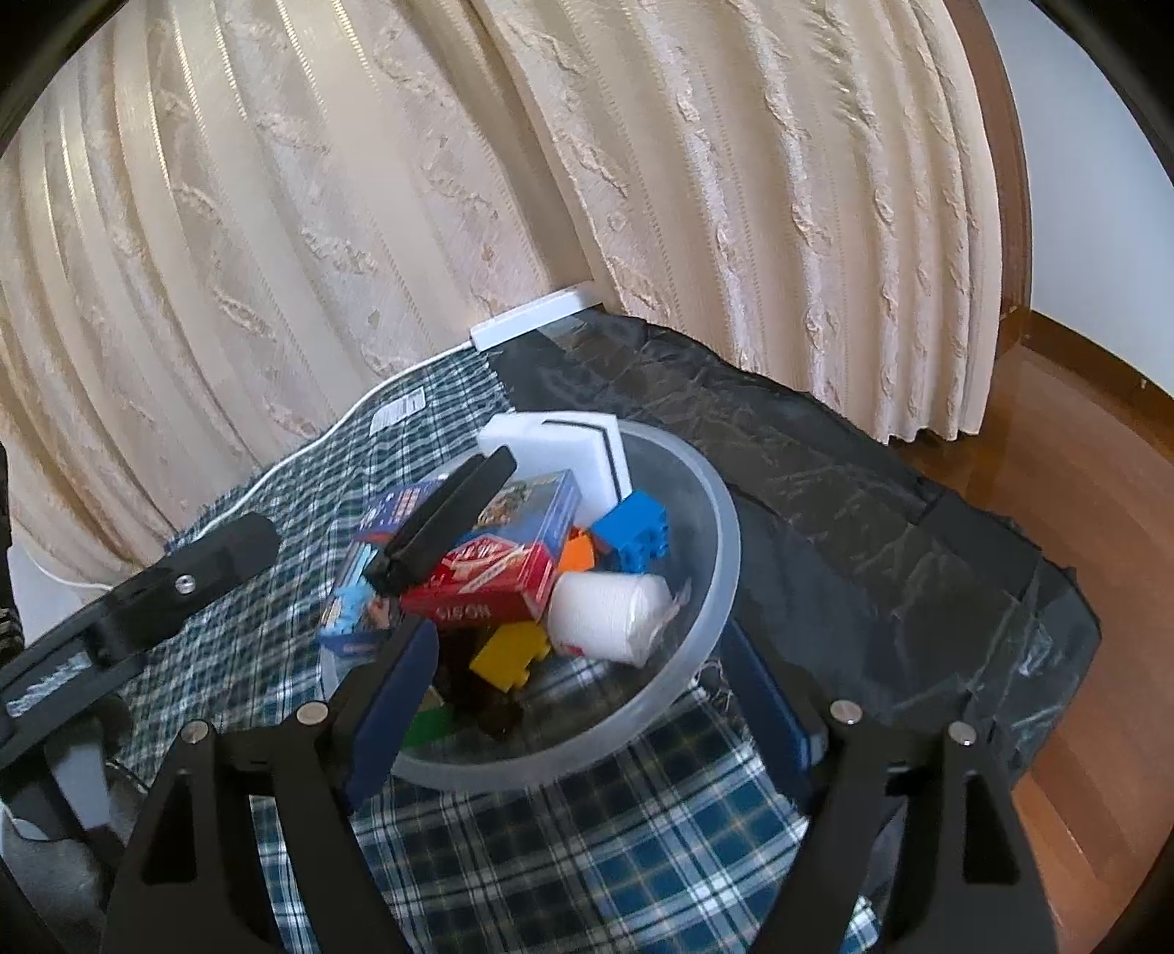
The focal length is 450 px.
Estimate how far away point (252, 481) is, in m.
0.563
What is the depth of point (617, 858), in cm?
12.3
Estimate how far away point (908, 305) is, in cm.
72.6
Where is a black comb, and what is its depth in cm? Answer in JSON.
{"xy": [448, 520], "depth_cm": 19.5}
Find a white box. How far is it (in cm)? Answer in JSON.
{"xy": [558, 454], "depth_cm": 22.2}
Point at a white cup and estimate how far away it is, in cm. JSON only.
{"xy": [610, 617], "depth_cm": 16.8}
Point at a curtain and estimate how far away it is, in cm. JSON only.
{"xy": [367, 183], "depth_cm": 40.9}
